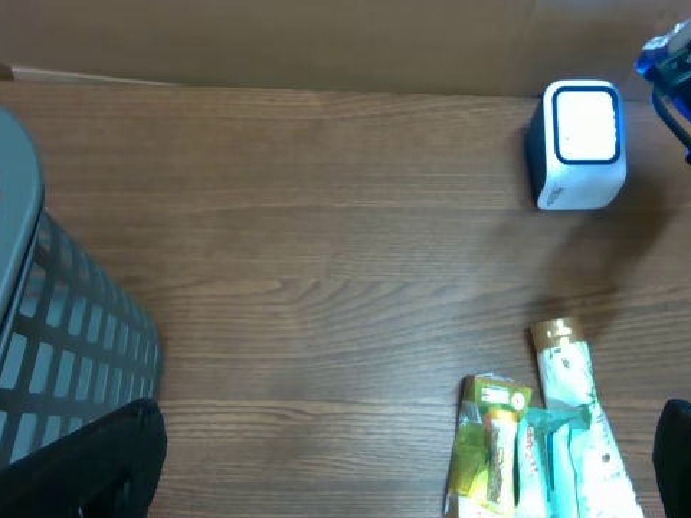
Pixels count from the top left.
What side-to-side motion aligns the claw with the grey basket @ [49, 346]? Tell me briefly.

That's 19.7 cm left.

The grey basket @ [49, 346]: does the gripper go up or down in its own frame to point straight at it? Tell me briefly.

Shift down.

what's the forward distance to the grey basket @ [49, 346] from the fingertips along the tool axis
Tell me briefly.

Looks like 14.0 cm.

